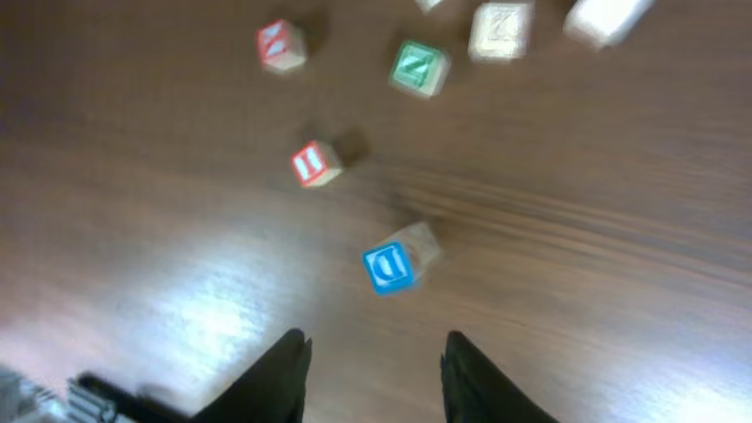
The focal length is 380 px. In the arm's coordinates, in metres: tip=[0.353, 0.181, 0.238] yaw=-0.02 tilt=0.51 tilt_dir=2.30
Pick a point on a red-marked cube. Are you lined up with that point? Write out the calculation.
Red-marked cube: at (317, 166)
Where the gripper would land: (477, 235)
Error right in the image: about -0.138 m
Error up in the image: about 0.058 m
Image right, in the arm's axes = (cos(yaw), sin(yaw)) = (cos(-0.02), sin(-0.02)) = (1.000, -0.020)
Image up, in the arm's axes = (-sin(yaw), cos(yaw)) = (0.020, 1.000)
Move = error right * image right + error up * image up = -0.138 * (1.000, -0.020) + 0.058 * (0.020, 1.000) = (-0.137, 0.061) m
Target = tip + move = (0.353, 0.181) + (-0.137, 0.061) = (0.216, 0.242) m
Length of the move = sqrt((-0.137)^2 + 0.061^2) = 0.150 m
Lined up (within 0.02 m)? 0.150 >= 0.02, so no
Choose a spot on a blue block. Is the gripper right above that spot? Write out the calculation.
Blue block: at (384, 260)
Where the gripper would land: (477, 235)
Error right in the image: about -0.048 m
Error up in the image: about -0.007 m
Image right, in the arm's axes = (cos(yaw), sin(yaw)) = (cos(-0.02), sin(-0.02)) = (1.000, -0.020)
Image up, in the arm's axes = (-sin(yaw), cos(yaw)) = (0.020, 1.000)
Move = error right * image right + error up * image up = -0.048 * (1.000, -0.020) + (-0.007) * (0.020, 1.000) = (-0.048, -0.006) m
Target = tip + move = (0.353, 0.181) + (-0.048, -0.006) = (0.305, 0.175) m
Length of the move = sqrt((-0.048)^2 + (-0.006)^2) = 0.048 m
Lined up (within 0.02 m)? 0.048 >= 0.02, so no
